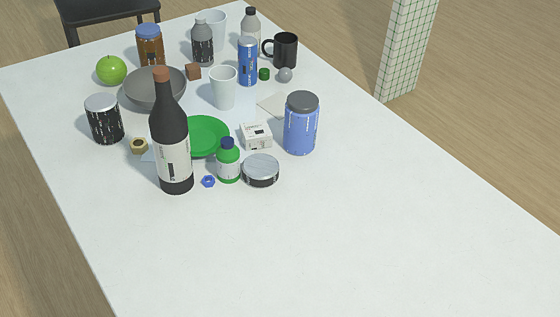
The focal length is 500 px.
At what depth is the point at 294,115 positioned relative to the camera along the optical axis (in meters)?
1.122

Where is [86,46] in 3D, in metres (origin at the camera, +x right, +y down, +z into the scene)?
(-0.583, -0.338, 1.514)

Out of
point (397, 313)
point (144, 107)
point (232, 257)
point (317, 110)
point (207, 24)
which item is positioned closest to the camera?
point (397, 313)

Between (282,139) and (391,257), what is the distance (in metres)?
0.388

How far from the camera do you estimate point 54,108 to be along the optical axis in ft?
4.256

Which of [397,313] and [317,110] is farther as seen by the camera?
[317,110]

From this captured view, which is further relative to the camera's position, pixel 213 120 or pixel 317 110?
pixel 213 120

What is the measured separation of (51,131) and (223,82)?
0.439 metres

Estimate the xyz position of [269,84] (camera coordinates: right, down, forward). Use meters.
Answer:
(-0.029, -0.207, 1.411)

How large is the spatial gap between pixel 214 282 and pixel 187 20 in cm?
100.2

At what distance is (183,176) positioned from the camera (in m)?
1.069

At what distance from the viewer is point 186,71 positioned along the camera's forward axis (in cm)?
140.3

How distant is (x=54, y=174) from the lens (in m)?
1.130

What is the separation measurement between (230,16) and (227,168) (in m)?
0.771

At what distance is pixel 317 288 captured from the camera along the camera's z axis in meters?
0.948

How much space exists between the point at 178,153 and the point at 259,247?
25.2cm

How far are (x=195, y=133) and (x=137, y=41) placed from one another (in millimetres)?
331

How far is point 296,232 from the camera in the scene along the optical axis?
1041mm

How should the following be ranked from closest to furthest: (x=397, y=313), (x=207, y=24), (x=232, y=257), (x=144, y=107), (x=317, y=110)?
(x=397, y=313) → (x=232, y=257) → (x=317, y=110) → (x=144, y=107) → (x=207, y=24)

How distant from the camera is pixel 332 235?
3.409 feet

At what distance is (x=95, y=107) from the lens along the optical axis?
113.3cm

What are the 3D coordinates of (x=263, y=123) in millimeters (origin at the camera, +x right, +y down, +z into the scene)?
(-41, -85, 1225)
